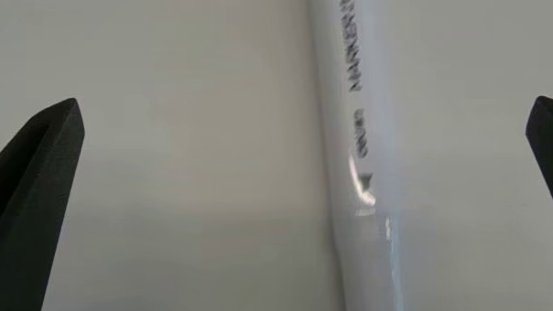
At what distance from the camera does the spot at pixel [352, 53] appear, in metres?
0.174 metres

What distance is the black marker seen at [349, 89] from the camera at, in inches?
6.8 inches

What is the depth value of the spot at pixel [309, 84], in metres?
0.182 metres

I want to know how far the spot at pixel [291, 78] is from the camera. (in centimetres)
18.2 centimetres

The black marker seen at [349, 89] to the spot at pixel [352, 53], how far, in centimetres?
1.1 centimetres

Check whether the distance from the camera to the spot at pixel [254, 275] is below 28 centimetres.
yes

